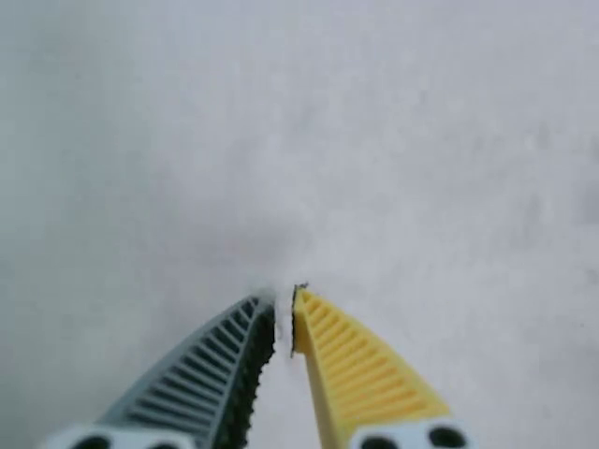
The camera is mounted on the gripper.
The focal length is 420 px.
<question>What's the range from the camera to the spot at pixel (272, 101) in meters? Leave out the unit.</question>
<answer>0.167</answer>
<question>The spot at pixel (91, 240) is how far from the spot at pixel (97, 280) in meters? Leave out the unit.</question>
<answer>0.016</answer>
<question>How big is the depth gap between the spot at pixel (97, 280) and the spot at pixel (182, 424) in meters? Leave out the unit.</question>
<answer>0.086</answer>
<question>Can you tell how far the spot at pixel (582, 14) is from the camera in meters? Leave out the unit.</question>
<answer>0.162</answer>
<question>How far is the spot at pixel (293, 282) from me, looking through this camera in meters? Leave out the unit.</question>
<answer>0.162</answer>
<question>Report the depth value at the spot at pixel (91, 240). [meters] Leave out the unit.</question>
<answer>0.168</answer>
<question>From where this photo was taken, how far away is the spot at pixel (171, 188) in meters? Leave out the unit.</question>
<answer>0.167</answer>
